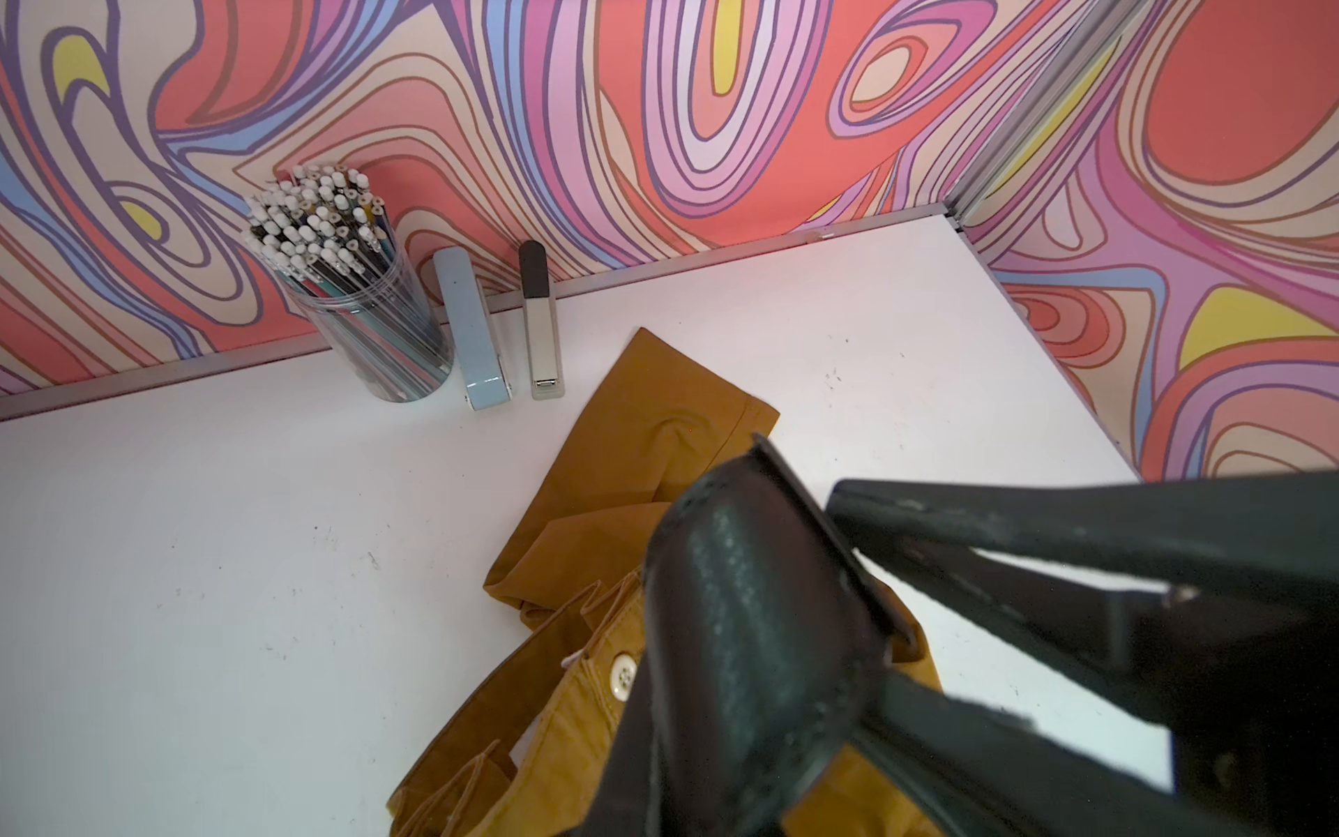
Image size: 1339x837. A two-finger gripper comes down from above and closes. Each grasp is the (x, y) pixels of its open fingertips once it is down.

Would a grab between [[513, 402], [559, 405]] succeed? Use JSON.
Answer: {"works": false, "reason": "slips"}

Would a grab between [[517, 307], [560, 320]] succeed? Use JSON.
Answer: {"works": true}

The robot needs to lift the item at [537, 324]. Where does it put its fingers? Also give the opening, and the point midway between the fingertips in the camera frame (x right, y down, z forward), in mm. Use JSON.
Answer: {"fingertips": [[517, 326], [563, 323]], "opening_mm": 48, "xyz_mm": [-139, -87, 493]}

